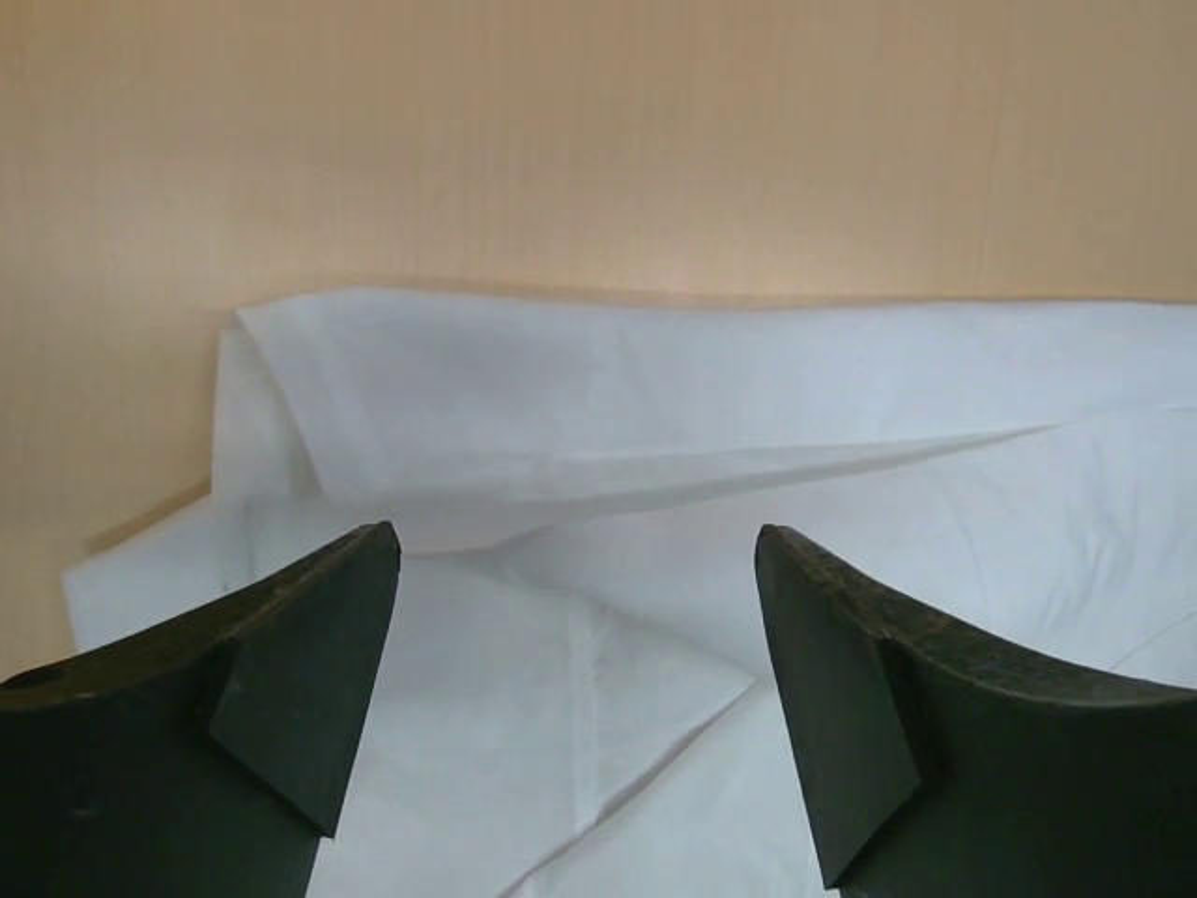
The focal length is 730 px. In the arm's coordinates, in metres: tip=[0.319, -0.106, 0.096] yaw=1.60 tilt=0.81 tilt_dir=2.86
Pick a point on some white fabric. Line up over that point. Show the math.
White fabric: pixel (580, 468)
Where the gripper would land: (505, 482)
Gap right in the picture ≈ 0.024 m
Gap up in the picture ≈ 0.002 m
Picture right, in the arm's axes = (cos(yaw), sin(yaw)) = (cos(1.60), sin(1.60)) = (-0.029, 1.000)
Picture up, in the arm's axes = (-sin(yaw), cos(yaw)) = (-1.000, -0.029)
Move = gap right * picture right + gap up * picture up = 0.024 * (-0.029, 1.000) + 0.002 * (-1.000, -0.029) = (-0.003, 0.024) m
New position = tip + move = (0.319, -0.106) + (-0.003, 0.024) = (0.316, -0.082) m
Length of the move = sqrt((-0.003)^2 + 0.024^2) = 0.024 m
Lined up to begin with (within 0.02 m)? 0.024 >= 0.02, so no
